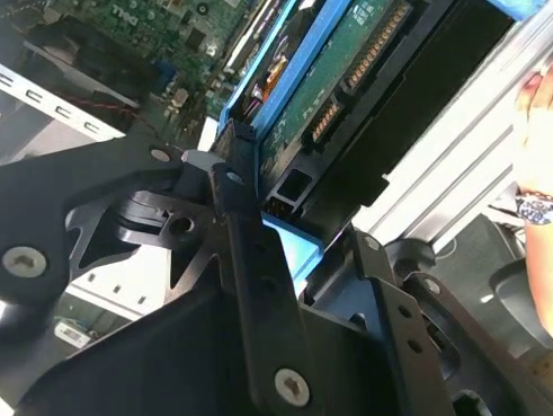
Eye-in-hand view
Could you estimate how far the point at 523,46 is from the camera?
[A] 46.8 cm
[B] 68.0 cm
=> [A] 46.8 cm
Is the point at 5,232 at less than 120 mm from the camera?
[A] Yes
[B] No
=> [A] Yes
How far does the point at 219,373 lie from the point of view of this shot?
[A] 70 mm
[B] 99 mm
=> [A] 70 mm
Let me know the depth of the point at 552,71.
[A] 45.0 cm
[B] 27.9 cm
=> [A] 45.0 cm
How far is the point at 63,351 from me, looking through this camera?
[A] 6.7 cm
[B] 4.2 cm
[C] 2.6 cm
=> [A] 6.7 cm
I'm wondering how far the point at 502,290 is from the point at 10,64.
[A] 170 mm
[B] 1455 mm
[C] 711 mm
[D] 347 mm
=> [C] 711 mm
